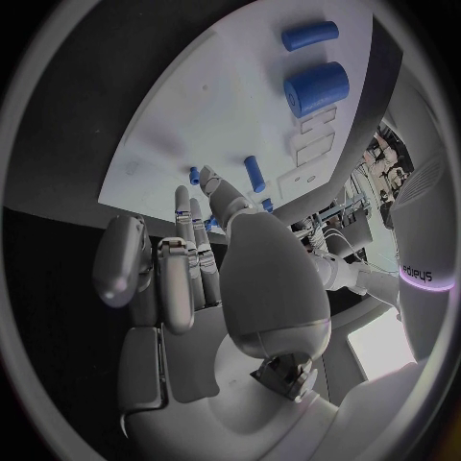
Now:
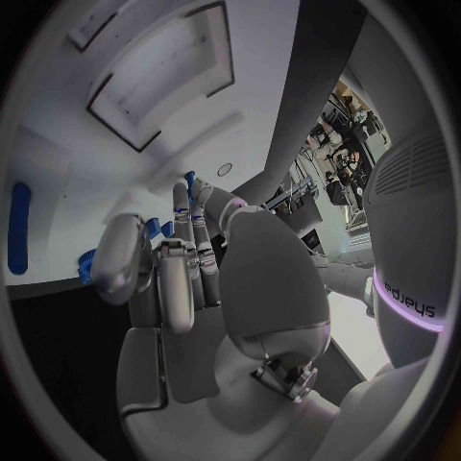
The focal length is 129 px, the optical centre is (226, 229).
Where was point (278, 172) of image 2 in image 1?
[336, 184]
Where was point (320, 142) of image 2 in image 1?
[375, 157]
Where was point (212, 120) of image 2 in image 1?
[314, 157]
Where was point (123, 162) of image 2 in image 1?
[279, 166]
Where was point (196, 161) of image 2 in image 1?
[302, 173]
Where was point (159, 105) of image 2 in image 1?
[308, 154]
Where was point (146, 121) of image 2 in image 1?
[303, 158]
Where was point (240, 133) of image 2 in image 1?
[322, 162]
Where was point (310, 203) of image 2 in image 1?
[362, 220]
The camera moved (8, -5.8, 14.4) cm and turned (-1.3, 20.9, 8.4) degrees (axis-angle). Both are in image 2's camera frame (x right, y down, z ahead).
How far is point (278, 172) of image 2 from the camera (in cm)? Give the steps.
Same point in image 1: (336, 184)
Lens distortion: too large to triangulate
Depth ≈ 33.8 cm
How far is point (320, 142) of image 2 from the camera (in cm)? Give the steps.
Same point in image 1: (375, 157)
Lens distortion: too large to triangulate
Depth ≈ 202.5 cm
